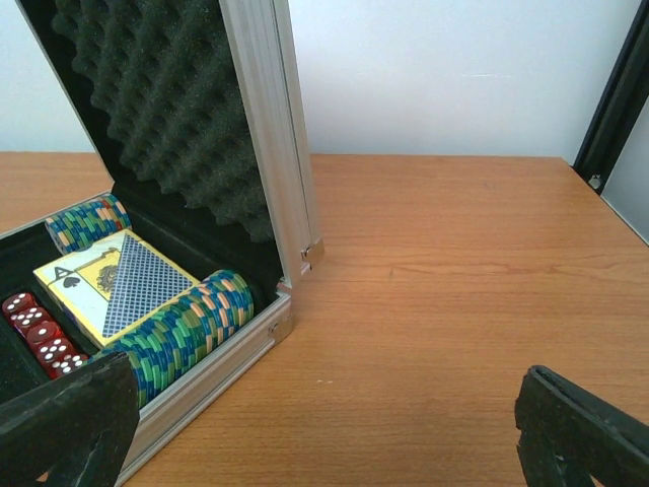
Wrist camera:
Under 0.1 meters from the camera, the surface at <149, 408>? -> No.
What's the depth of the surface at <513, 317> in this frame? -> 25.5 centimeters.
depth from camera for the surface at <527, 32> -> 38.7 centimeters.
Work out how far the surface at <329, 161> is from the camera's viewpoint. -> 44.1 centimeters.
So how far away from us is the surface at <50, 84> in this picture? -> 44.1 centimeters.
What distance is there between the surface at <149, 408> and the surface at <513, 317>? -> 21.7 centimeters.
